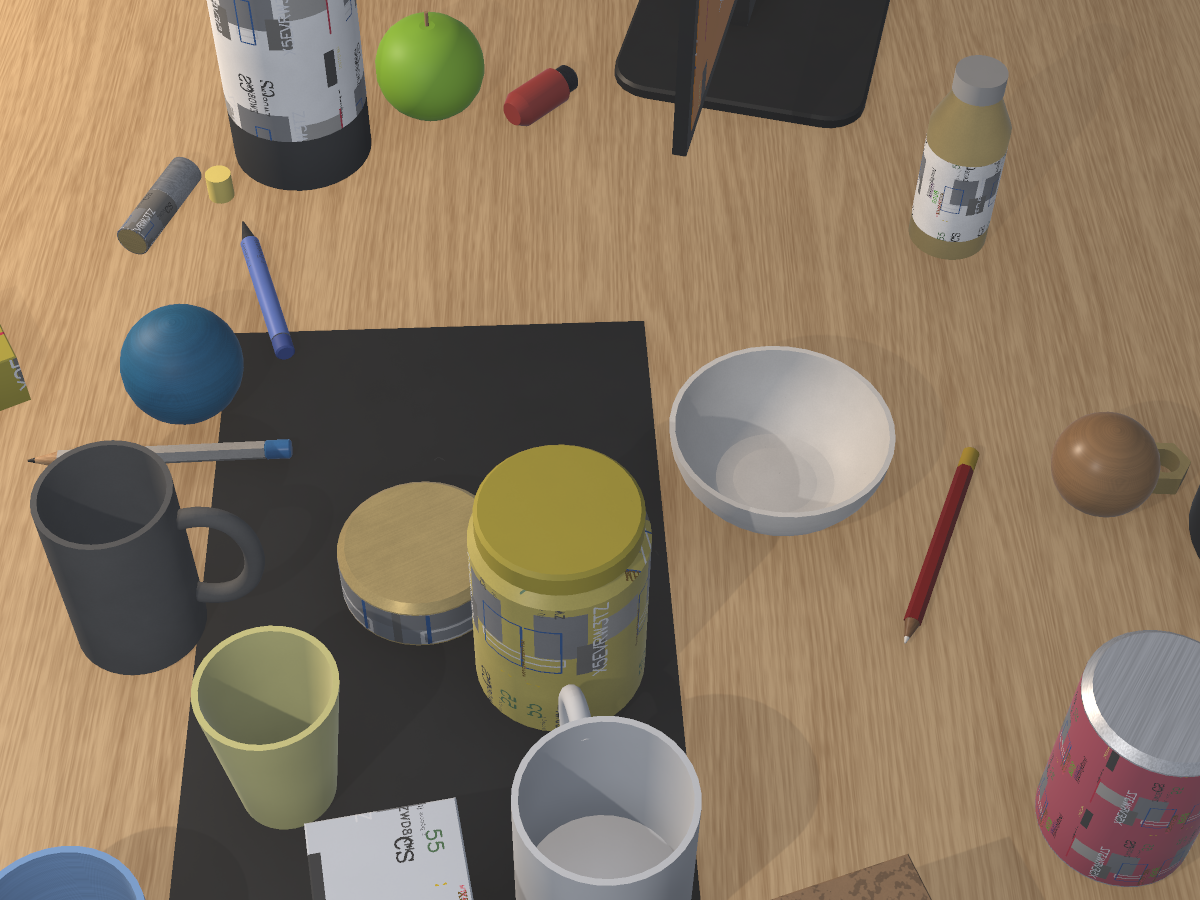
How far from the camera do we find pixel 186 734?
2.903ft

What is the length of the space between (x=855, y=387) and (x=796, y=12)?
14.93 inches

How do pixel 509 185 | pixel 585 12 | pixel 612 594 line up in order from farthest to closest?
pixel 585 12, pixel 509 185, pixel 612 594

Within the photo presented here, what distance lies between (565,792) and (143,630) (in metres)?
0.224

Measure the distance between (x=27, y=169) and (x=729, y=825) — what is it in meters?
0.630

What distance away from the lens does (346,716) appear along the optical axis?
889 millimetres

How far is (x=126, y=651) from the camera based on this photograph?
88.7 centimetres

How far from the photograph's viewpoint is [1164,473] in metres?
0.982

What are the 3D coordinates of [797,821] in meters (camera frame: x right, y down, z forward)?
(0.094, 0.177, 0.858)

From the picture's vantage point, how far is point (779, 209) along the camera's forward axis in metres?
1.135

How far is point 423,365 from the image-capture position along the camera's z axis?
1.042 m

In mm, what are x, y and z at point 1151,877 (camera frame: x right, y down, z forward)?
(254, 197, 829)

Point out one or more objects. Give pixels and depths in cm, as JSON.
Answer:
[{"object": "jar", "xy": [559, 582], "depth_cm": 78.9}, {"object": "cup", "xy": [271, 707], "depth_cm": 85.1}]

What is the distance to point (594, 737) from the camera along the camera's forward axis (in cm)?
79.7

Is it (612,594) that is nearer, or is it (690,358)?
(612,594)

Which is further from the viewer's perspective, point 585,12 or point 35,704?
point 585,12

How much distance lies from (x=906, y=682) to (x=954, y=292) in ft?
0.934

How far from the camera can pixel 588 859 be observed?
83.7 cm
